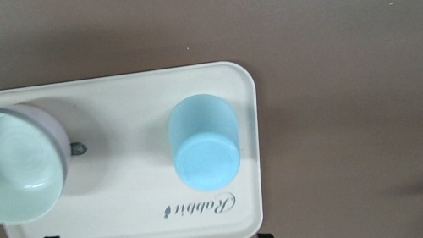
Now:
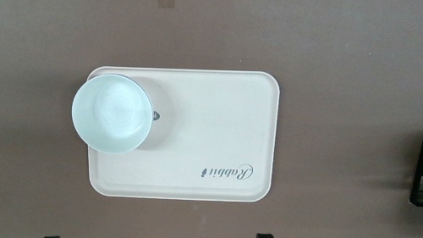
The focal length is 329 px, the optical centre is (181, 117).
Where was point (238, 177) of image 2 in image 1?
[217, 210]
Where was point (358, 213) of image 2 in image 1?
[390, 229]
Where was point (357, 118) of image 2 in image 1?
[379, 104]
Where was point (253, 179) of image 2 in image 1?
[237, 210]
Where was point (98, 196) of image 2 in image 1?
out of view
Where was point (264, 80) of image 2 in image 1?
[229, 73]
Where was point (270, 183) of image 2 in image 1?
[262, 213]
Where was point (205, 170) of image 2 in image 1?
[168, 209]
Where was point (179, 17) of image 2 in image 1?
out of view
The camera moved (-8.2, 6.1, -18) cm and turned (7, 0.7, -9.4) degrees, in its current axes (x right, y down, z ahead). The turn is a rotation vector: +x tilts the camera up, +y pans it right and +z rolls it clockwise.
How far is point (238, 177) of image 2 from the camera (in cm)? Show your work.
In image 1: (217, 210)
Lens distortion: small
Without the rotation = (217, 210) rotated by (-7, -0.7, 9.4) degrees = (195, 260)
Shift in y = 260 - 177 = 83 px
Pixels from centre = 260 - 117 = 143 px
Depth = (focal length * move down - pixels from centre * move ahead) / shift = (329 * 6.1 - 143 * (-18)) / 83 = (2006.9 - (-2574)) / 83 = 4580.9 / 83 = 55.2 cm
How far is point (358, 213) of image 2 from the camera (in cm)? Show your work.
In image 1: (390, 229)
Lens distortion: small
Without the rotation = (390, 229) rotated by (-7, -0.7, 9.4) degrees = (371, 310)
Shift in y = 310 - 213 = 97 px
Pixels from centre = 310 - 117 = 193 px
Depth = (focal length * move down - pixels from centre * move ahead) / shift = (329 * 6.1 - 193 * (-18)) / 97 = (2006.9 - (-3474)) / 97 = 5480.9 / 97 = 56.5 cm
